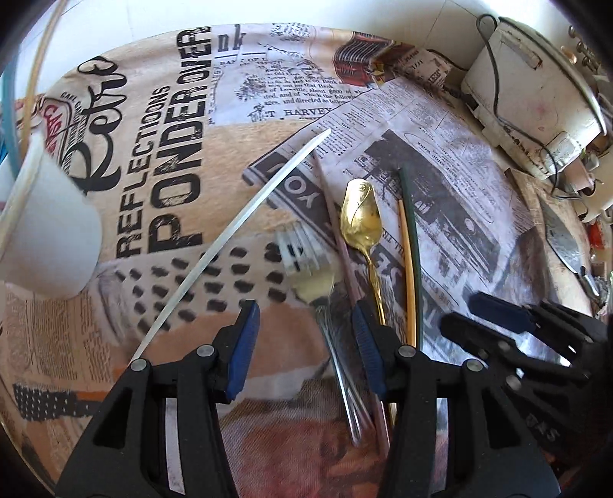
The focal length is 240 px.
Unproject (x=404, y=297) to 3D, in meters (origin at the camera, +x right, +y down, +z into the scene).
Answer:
(0.066, 0.034, 0.147)

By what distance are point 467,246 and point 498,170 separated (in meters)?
0.17

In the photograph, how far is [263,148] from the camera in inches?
6.77

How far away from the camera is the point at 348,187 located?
152 millimetres

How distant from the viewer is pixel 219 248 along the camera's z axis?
0.14 meters

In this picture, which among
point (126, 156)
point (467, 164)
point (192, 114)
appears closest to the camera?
point (126, 156)

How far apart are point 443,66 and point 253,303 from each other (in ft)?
1.26

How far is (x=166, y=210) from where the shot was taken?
142mm

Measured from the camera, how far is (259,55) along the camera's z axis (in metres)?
0.23

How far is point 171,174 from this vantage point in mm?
152

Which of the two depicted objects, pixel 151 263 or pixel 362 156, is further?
pixel 362 156

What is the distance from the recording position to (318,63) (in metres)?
0.24

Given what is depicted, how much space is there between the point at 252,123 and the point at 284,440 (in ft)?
0.78

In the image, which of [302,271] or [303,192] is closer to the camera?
[302,271]

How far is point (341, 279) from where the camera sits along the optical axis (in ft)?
0.48

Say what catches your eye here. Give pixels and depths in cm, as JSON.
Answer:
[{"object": "yellow straw", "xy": [407, 249], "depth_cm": 15.7}, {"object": "pale pink straw", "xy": [337, 238], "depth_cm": 15.4}, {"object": "long white straw", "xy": [228, 232], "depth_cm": 14.3}, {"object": "glossy gold spoon", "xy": [361, 217], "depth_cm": 14.9}, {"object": "soft cloth", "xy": [184, 184], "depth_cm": 15.1}, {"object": "blurred fork", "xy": [307, 264], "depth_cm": 14.4}]

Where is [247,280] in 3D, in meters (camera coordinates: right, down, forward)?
(-0.035, 0.020, 0.136)

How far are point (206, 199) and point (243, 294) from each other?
2.78 inches
